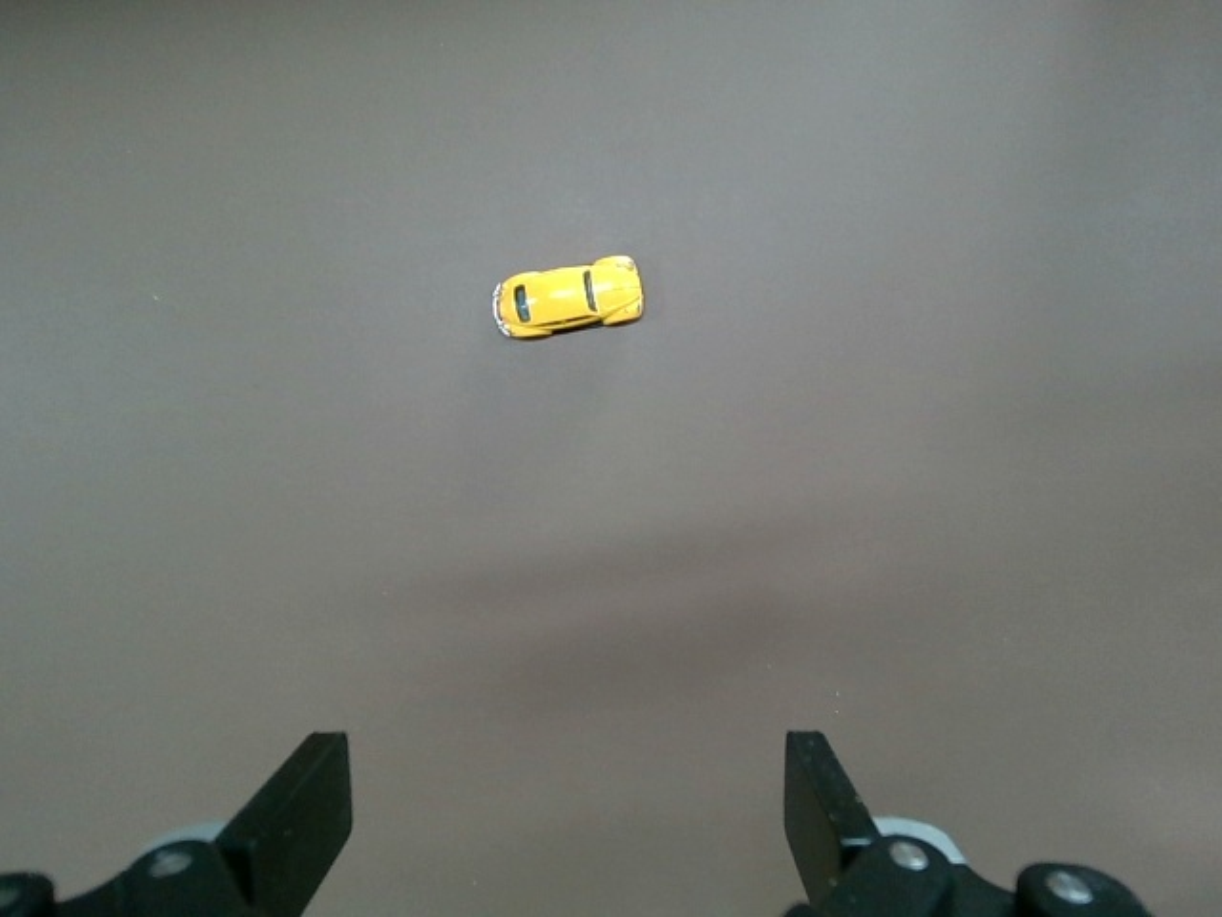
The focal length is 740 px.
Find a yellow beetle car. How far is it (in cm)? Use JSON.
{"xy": [537, 304], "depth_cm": 52.7}
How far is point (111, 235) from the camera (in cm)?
54.9
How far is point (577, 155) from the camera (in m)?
0.54
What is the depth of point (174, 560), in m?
0.58
